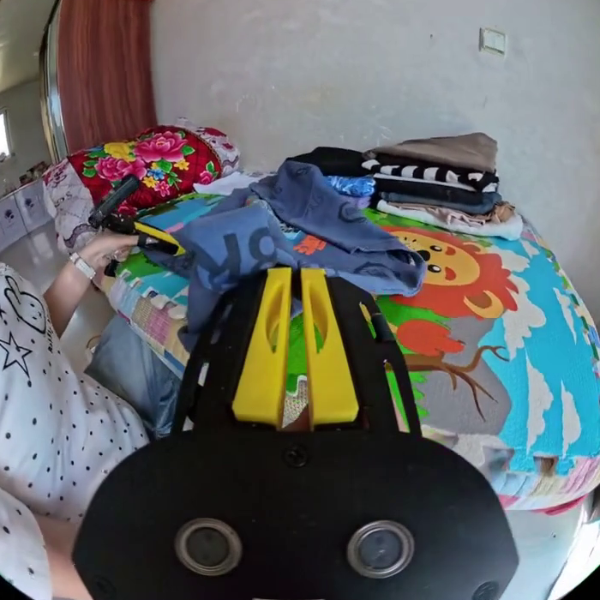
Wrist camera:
The distance between the camera and the spot at (233,160) comes out to 111.1 cm.
The estimated distance from the spot at (440,399) to the spot at (477,381) is 6.2 cm.
The depth of the spot at (183,132) exceeds that of the spot at (440,399) by 70.0 cm.
The spot at (477,381) has a depth from the camera of 25.2 cm.
The distance between the lens and the spot at (253,129) is 103.1 cm.
Looking at the spot at (424,251) and the spot at (251,102), the one further back is the spot at (251,102).
